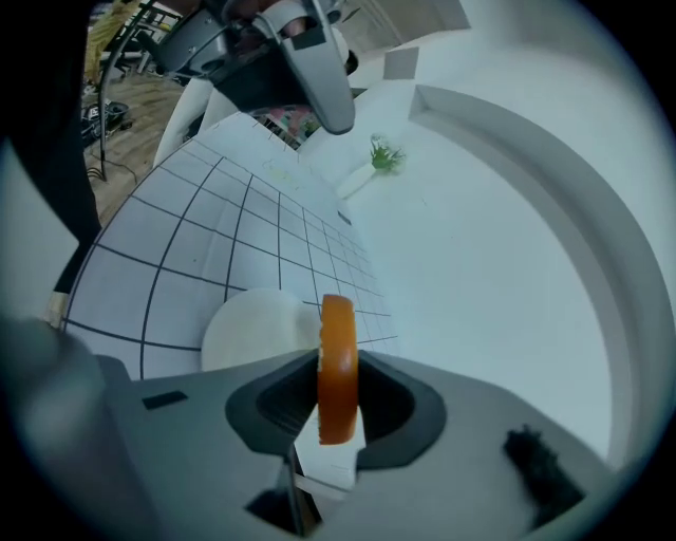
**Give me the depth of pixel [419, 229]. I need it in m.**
0.504 metres

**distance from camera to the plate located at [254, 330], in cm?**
14.8 centimetres

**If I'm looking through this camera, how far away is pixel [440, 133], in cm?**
52.1 centimetres

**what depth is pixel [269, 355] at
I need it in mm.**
147 millimetres

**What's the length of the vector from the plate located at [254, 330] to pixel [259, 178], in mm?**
302 millimetres

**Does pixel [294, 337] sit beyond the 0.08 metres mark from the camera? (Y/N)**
Y

